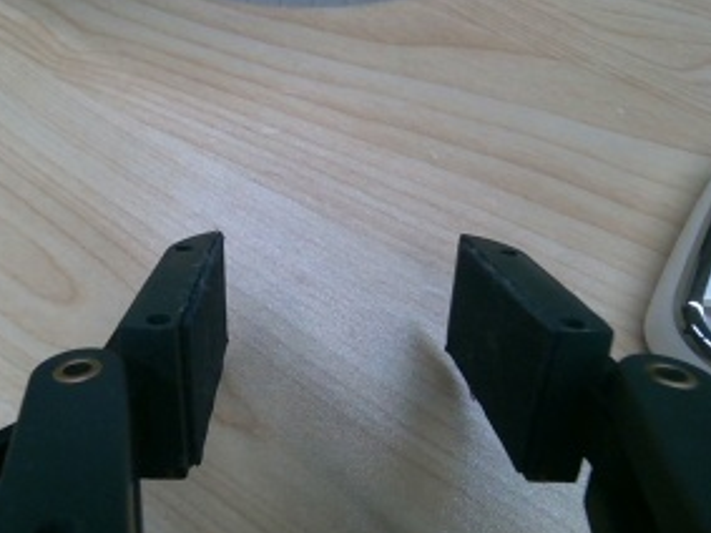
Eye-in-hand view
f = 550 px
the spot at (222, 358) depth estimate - 106 millimeters
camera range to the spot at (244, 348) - 112 millimeters
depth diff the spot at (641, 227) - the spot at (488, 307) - 52 millimeters
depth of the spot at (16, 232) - 119 millimeters
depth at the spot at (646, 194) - 144 millimeters
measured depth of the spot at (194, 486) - 99 millimeters
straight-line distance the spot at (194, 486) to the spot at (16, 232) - 72 millimeters
